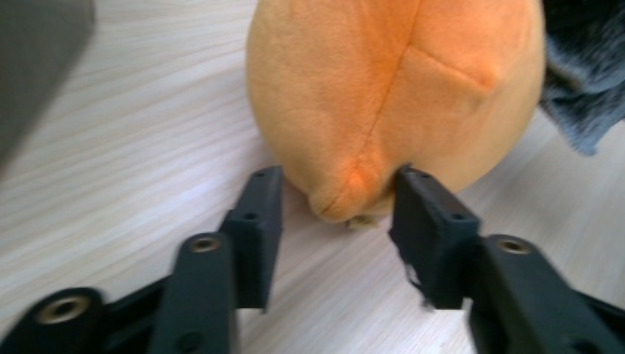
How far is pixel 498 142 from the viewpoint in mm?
116

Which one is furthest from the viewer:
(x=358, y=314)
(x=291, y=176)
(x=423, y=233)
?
(x=358, y=314)

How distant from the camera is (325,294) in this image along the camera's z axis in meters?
0.141

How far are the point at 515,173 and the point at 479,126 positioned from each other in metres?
0.153

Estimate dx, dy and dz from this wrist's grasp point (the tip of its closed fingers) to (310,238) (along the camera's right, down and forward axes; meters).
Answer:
(-0.011, 0.022, 0.040)

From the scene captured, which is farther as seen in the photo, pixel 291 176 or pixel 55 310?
pixel 291 176

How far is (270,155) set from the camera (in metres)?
0.174

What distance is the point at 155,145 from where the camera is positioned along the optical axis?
0.514 ft

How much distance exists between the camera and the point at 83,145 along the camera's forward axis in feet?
0.477

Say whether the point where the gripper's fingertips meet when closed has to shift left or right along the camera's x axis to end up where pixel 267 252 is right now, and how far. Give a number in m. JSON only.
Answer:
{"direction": "left", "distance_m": 0.021}

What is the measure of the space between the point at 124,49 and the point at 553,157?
31.8 centimetres

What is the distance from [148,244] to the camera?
13.1 cm

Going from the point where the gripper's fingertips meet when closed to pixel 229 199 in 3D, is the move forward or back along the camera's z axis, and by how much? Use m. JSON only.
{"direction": "forward", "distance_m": 0.039}

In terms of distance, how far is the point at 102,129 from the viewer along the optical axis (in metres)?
0.153

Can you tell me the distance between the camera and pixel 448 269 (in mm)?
75

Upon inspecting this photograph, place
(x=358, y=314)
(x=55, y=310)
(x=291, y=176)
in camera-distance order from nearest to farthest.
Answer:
(x=55, y=310)
(x=291, y=176)
(x=358, y=314)

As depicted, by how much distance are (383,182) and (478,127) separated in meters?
0.041

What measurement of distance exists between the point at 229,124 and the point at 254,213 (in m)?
0.111

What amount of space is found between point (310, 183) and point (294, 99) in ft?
0.082

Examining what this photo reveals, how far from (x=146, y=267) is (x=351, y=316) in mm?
87

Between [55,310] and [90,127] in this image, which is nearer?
[55,310]

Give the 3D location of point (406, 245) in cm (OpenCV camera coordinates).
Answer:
(2.7, 1.9, 9.1)

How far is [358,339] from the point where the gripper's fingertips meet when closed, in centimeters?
6.6

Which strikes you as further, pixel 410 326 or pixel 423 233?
pixel 410 326

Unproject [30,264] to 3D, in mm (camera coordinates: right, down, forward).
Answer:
(-103, 32, 115)

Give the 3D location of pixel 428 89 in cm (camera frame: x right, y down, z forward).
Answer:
(3.6, -2.7, 9.9)

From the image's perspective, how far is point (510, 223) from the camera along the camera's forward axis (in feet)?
0.654
